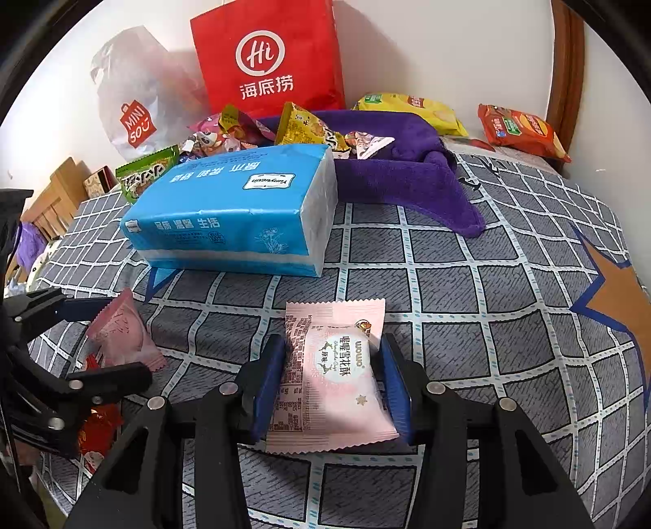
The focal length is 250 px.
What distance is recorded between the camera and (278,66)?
28.0 centimetres

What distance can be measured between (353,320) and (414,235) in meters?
0.09

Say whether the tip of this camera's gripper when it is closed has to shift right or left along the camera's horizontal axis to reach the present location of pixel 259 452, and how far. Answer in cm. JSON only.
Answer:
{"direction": "left", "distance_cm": 3.2}

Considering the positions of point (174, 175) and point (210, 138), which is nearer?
point (174, 175)

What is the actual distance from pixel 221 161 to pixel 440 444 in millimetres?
199

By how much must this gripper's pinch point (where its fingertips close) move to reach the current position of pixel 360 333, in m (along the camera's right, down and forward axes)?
(0.012, -0.011, -0.016)

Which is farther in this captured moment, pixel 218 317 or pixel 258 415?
pixel 218 317

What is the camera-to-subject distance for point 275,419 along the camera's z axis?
0.09m

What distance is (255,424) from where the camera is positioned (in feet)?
0.22

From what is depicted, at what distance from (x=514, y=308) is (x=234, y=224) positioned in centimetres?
17.0

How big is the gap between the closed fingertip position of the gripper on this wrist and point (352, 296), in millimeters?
32

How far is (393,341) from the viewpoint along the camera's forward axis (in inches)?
4.28

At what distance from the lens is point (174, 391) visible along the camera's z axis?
0.11m

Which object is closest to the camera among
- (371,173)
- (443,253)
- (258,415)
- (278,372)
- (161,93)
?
(258,415)

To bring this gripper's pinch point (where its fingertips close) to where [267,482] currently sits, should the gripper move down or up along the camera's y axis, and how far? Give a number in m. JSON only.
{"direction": "down", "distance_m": 0.052}

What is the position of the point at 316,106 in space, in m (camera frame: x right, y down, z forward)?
(-0.023, -0.266, 0.325)

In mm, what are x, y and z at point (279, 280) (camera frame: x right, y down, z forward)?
(-32, 2, 156)

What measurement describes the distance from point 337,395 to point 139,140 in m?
0.55

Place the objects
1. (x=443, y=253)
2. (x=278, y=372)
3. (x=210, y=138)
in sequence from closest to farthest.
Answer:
(x=278, y=372) < (x=443, y=253) < (x=210, y=138)

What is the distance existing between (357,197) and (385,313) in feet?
0.35

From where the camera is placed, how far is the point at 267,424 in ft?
0.24

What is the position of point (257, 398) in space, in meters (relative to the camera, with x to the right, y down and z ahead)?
(-0.024, 0.040, 0.073)

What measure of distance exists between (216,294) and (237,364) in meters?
0.06

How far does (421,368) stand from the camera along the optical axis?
0.297 ft

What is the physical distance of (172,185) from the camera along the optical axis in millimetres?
148

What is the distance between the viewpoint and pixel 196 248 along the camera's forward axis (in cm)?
14.8

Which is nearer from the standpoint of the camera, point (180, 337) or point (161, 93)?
point (180, 337)
